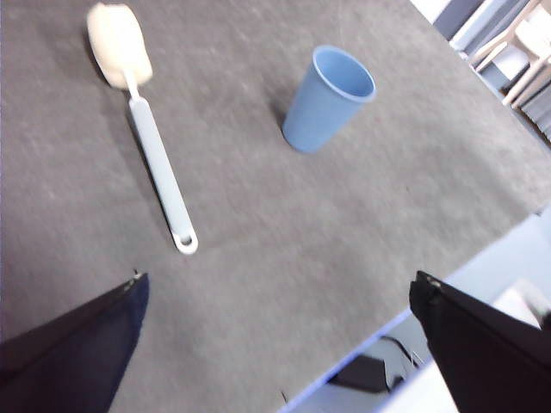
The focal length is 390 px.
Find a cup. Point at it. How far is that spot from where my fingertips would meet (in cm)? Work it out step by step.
Where the fingertips would meet: pixel (281, 285), depth ≈ 13.3 cm
Cup: pixel (312, 115), depth ≈ 45.7 cm
Forward = object depth − fingertip depth = 45.7 − 13.3 = 32.4 cm
Right of the fingertips ≈ 3.6 cm
Down from the fingertips ≈ -13.4 cm
Total distance = √(forward² + right² + down²) = √(32.4² + 3.6² + (-13.4)²) = 35.2 cm
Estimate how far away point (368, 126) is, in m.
0.611
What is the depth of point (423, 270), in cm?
48.1
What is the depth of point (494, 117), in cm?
85.5
